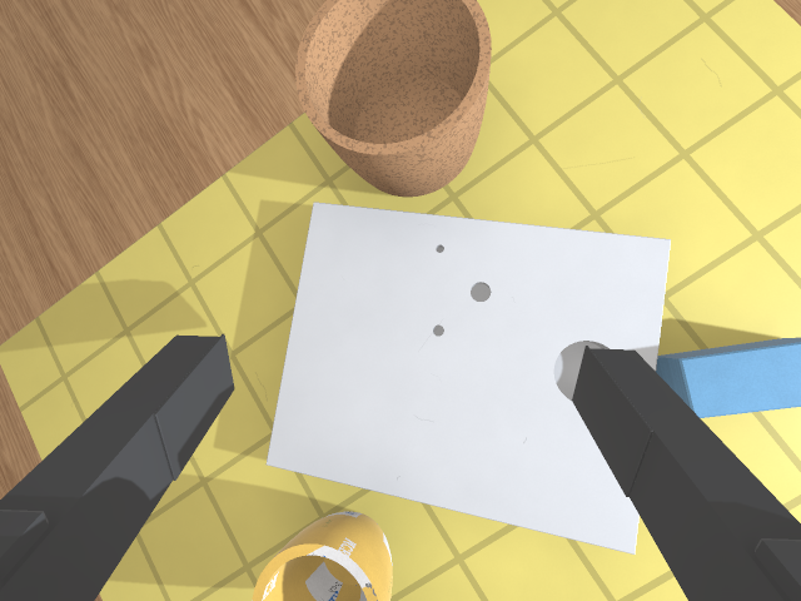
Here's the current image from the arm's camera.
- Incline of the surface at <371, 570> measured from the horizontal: 90 deg
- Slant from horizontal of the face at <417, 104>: 0 deg
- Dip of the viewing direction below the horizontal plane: 78 deg
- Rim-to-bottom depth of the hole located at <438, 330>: 4 mm
